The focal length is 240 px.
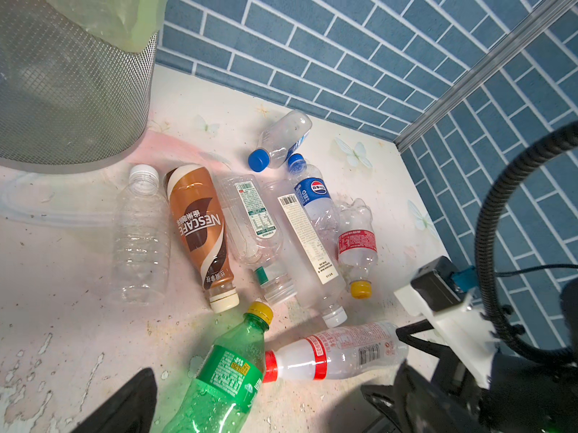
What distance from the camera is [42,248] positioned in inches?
8.97

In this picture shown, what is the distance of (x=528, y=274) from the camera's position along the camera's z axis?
0.568 m

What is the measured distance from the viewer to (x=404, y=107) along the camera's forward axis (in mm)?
730

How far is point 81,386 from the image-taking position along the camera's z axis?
0.635ft

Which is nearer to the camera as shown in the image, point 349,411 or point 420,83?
point 349,411

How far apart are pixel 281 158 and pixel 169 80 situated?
234mm

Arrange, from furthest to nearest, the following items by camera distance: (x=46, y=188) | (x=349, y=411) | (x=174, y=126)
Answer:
(x=174, y=126), (x=349, y=411), (x=46, y=188)

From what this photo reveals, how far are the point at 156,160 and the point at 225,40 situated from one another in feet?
0.882

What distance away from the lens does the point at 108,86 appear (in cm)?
22.7

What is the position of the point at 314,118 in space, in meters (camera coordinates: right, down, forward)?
(0.058, -0.220, 0.615)

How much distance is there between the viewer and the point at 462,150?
70.4 centimetres

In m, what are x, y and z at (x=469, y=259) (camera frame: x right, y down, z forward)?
(0.472, 0.109, 0.664)

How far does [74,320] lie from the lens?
21.3 cm

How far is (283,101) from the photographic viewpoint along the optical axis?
0.610 metres

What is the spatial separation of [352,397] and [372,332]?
8.9 cm

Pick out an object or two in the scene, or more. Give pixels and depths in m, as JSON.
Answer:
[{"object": "green bottle", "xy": [225, 374], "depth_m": 0.204}]

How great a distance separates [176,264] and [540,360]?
0.346 meters

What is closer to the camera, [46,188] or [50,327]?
[50,327]
